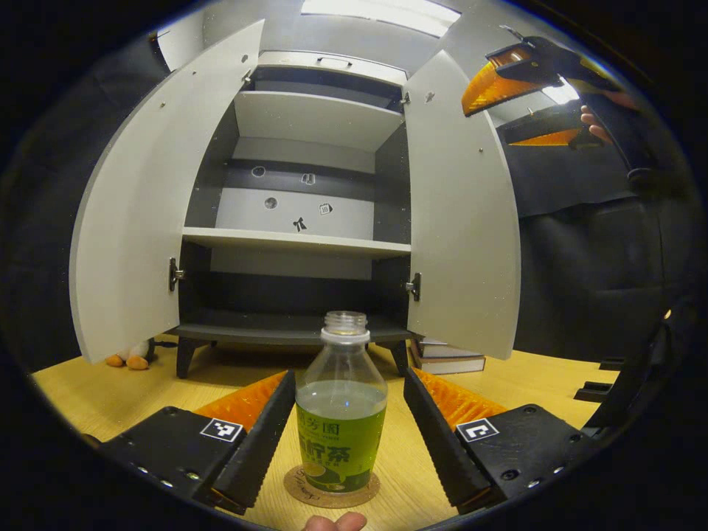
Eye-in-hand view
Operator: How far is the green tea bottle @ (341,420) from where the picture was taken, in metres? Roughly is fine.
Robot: 0.11 metres
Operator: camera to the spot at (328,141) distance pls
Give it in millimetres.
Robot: 668 millimetres
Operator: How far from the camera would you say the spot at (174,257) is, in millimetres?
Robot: 293 millimetres
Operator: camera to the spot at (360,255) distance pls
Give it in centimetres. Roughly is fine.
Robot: 57 centimetres
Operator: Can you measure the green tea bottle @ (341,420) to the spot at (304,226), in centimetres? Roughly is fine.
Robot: 63 centimetres
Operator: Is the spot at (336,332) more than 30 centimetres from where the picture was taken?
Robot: No
